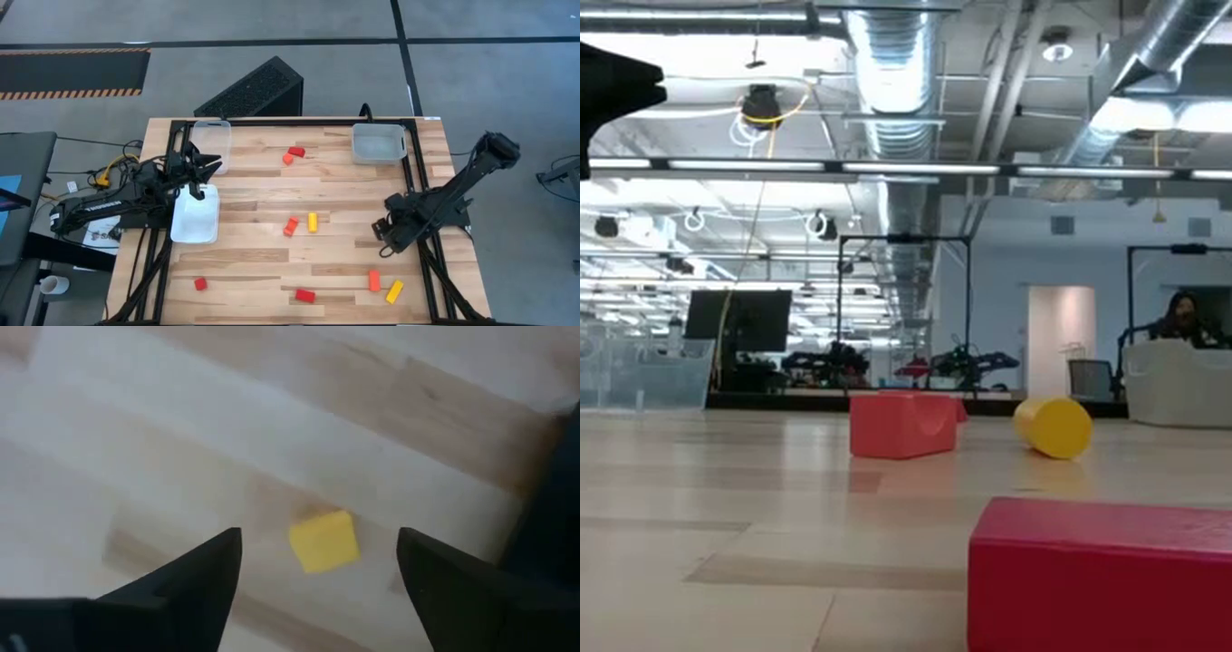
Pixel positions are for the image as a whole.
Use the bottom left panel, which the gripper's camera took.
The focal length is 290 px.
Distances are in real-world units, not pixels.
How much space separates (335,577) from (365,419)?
0.089 meters

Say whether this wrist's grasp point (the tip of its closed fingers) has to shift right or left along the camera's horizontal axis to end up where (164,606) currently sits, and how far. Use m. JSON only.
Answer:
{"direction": "left", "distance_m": 0.035}

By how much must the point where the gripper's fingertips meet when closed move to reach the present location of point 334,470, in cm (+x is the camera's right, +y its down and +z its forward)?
(1.2, -3.0, 5.0)

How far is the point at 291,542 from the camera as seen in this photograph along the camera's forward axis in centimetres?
16.0

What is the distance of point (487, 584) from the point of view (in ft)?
0.210

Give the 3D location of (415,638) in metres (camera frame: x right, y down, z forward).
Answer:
(0.071, 0.086, 0.170)

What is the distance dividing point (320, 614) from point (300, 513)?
0.060 meters

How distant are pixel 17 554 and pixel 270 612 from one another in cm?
14.6

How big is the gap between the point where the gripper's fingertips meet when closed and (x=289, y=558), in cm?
5.9

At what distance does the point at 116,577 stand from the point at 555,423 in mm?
257

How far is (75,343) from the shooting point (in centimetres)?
15.2

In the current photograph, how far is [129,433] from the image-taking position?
6.16 inches

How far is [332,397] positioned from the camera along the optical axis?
0.509ft

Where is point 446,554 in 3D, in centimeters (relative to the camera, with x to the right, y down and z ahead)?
(4.3, 1.7, 8.1)

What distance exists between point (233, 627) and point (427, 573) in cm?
12.3

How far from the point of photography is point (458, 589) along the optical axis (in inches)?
2.87

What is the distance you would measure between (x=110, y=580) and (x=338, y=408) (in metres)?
0.159

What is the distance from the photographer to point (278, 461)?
159 mm

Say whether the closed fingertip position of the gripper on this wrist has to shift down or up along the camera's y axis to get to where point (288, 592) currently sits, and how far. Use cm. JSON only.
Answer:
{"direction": "down", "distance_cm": 3.9}

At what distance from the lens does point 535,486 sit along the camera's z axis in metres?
0.161

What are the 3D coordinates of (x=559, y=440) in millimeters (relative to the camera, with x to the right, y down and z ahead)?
(144, -28, 157)

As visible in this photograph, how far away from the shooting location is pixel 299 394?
15.5cm
